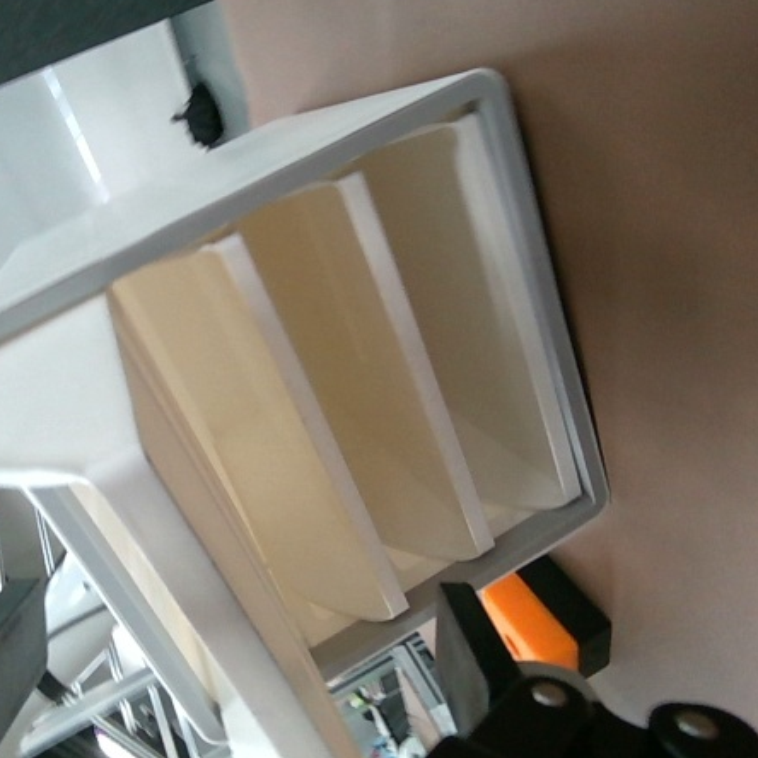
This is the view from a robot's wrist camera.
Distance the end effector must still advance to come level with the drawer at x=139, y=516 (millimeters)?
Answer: 11 millimeters or so.
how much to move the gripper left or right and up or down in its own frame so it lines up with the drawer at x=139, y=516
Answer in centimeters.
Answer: Shift 2.7 centimeters left and 2.2 centimeters up.
